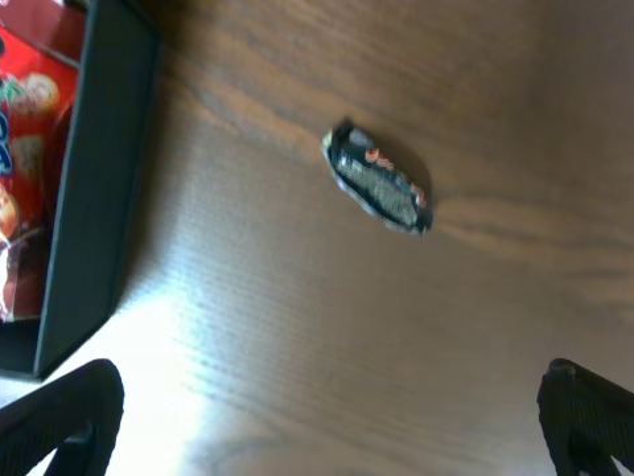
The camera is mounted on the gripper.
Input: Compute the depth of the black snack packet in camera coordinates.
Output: 25.3 cm
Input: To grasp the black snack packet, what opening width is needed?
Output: 3.2 cm
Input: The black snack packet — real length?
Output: 8.2 cm
